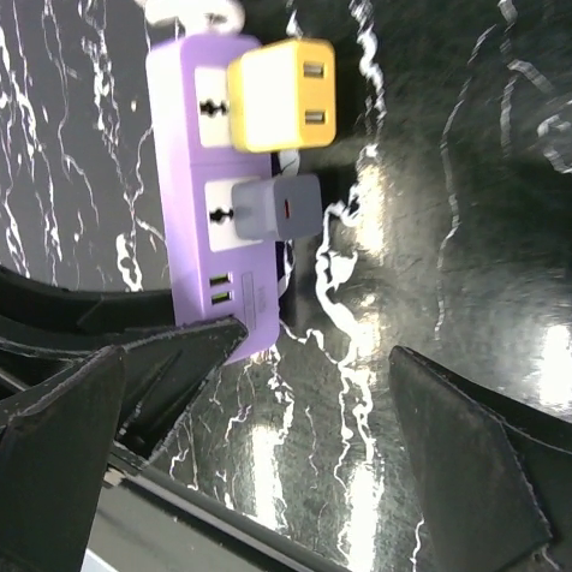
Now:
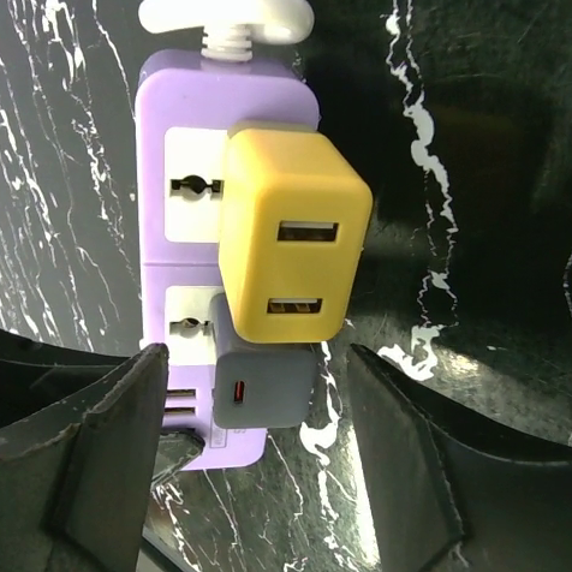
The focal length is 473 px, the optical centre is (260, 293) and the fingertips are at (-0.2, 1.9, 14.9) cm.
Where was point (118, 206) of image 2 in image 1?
[117, 116]
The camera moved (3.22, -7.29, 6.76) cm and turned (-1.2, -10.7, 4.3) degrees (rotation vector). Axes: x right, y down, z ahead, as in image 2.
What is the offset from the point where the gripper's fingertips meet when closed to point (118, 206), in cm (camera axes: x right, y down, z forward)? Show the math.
Same point in image 1: (117, 116)
Lens distortion: small
Corrected for the turn = (117, 116) rotated by (1.2, 10.7, -4.3) degrees = (196, 120)
Disparity in y = 120 - 206 = -86 px
Pixels from centre = 120 - 293 = -173 px
Depth = (focal length * move down - pixels from centre * move ahead) / disparity = (473 * (-7.29) - (-173) * 6.76) / (-86) = (-3448.17 - (-1169.48)) / (-86) = -2278.69 / (-86) = 26.5 cm
Right of the camera = (x - centre x) * depth / focal length = (118 - 260) * 26.5 / 473 = -8.0 cm
Down from the camera = (y - centre y) * depth / focal length = (206 - 293) * 26.5 / 473 = -4.9 cm
Offset = (right, down, depth) - fingertips = (-8.0, -4.9, 26.5) - (-0.2, 1.9, 14.9) = (-7.8, -6.8, 11.6) cm
Would the fingertips close on that exact spot? no
